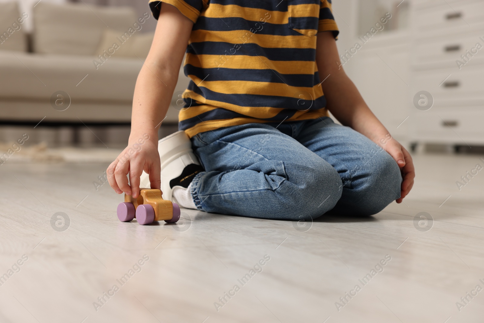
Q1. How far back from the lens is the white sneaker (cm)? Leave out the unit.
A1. 121.8

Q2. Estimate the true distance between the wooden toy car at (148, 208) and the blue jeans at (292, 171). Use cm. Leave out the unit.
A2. 21.9

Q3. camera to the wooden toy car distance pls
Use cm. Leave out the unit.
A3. 104.4

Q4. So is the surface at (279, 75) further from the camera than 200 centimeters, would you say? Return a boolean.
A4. false

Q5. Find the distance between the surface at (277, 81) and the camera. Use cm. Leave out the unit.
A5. 119.3

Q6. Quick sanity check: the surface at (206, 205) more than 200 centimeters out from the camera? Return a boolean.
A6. false

